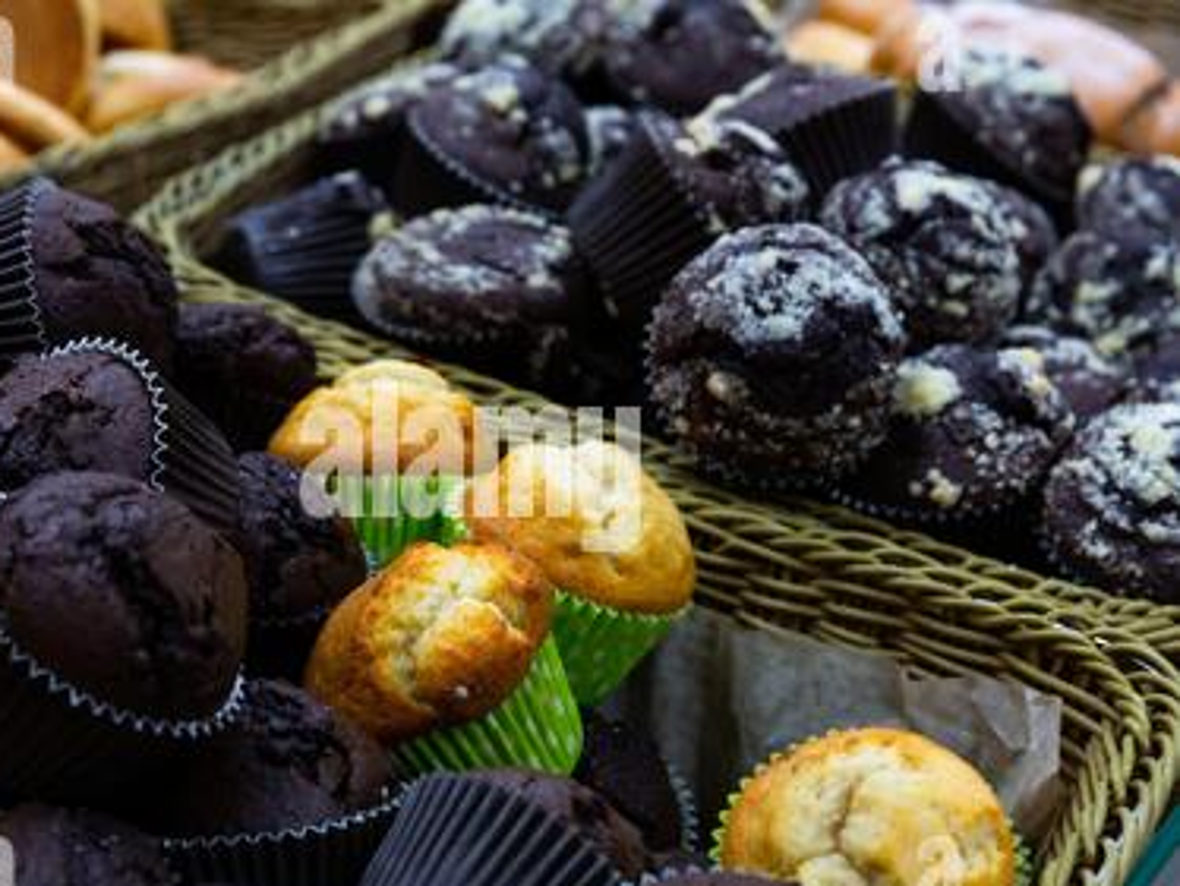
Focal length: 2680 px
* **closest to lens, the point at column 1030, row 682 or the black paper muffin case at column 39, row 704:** The black paper muffin case at column 39, row 704
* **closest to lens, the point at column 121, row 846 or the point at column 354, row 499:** The point at column 121, row 846
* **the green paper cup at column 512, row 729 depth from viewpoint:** 70.1 cm
